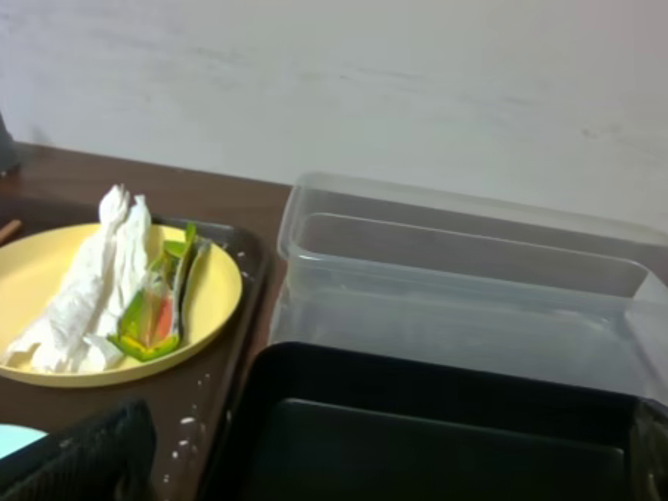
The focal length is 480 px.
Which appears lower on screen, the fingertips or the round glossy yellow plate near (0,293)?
The fingertips.
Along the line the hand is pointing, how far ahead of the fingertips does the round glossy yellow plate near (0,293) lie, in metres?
0.222 metres.
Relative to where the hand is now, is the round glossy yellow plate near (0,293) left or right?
Left.
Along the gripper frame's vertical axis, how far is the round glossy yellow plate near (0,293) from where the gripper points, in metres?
Down by 0.087 metres.
